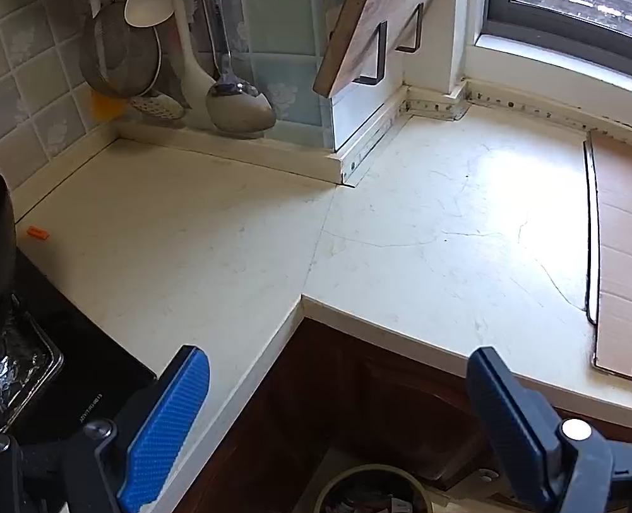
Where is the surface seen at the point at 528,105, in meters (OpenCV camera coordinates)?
(0.451, -0.324, 0.699)

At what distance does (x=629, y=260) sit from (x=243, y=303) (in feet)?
1.797

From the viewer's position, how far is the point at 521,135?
681 mm

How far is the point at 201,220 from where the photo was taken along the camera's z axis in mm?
558

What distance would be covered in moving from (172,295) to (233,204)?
17.9 centimetres

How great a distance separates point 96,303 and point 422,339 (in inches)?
16.43

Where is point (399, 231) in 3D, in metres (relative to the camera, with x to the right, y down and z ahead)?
(0.112, -0.034, 0.515)

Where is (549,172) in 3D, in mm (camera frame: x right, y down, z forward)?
(413, -148, 592)

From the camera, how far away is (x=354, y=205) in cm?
55.5

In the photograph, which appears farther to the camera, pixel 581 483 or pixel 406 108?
pixel 406 108

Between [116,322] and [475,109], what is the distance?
79.1cm

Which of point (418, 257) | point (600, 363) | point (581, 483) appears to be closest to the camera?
point (581, 483)

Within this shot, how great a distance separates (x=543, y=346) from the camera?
1.249 feet

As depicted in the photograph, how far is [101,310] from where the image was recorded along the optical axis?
1.502 ft

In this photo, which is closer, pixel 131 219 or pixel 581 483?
pixel 581 483

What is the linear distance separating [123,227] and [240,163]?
22.9 cm

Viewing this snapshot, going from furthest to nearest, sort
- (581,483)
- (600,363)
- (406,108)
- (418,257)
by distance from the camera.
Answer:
1. (406,108)
2. (418,257)
3. (600,363)
4. (581,483)

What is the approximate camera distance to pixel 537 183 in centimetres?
57.2

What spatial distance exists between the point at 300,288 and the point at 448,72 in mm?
498

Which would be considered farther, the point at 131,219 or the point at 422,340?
the point at 131,219

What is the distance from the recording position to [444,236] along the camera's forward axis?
50.1 centimetres

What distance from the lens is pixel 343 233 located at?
519 millimetres

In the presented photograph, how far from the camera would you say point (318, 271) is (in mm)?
475
